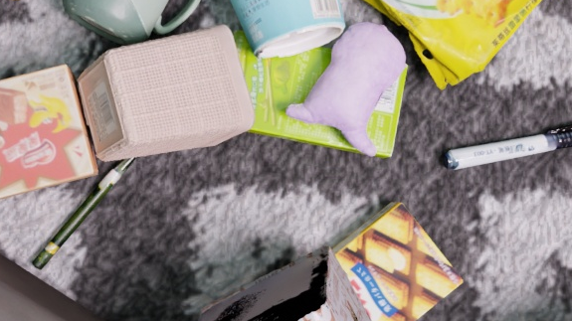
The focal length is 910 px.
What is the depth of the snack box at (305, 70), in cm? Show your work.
Edge pixels: (239, 59), (404, 90)
True span ≈ 14.8 cm
Span in pixels = sqrt((404 - 239)^2 + (90 - 59)^2) = 168 px
Distance = focal length * true span / span in pixels = 910 * 14.8 / 168 = 80.2 cm
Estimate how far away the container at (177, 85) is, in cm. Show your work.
Edge pixels: (85, 114), (245, 79)
True span ≈ 13.4 cm
Span in pixels = sqrt((245 - 85)^2 + (114 - 79)^2) = 164 px
Distance = focal length * true span / span in pixels = 910 * 13.4 / 164 = 74.4 cm
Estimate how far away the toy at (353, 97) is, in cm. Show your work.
Edge pixels: (383, 25), (331, 127)
True span ≈ 9.7 cm
Span in pixels = sqrt((383 - 331)^2 + (127 - 25)^2) = 114 px
Distance = focal length * true span / span in pixels = 910 * 9.7 / 114 = 77.4 cm
